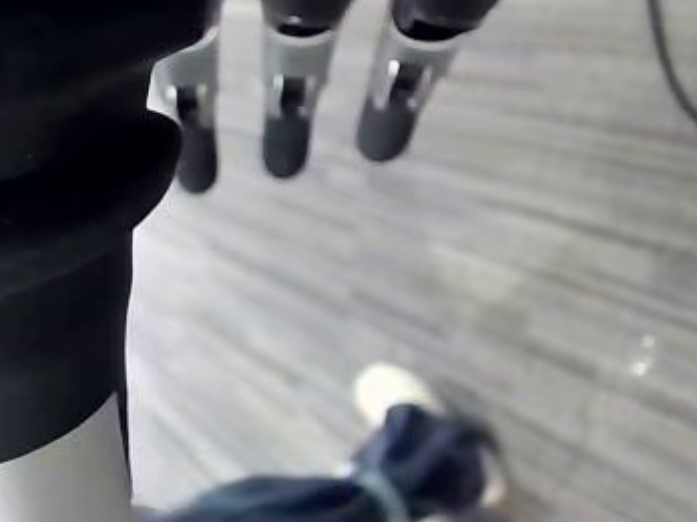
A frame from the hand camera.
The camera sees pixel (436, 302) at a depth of 33.8 in.
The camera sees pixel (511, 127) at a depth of 28.3 in.
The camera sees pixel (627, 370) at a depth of 28.3 in.
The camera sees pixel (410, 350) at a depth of 36.0 in.
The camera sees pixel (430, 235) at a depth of 32.8 in.
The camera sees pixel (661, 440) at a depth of 28.2 in.
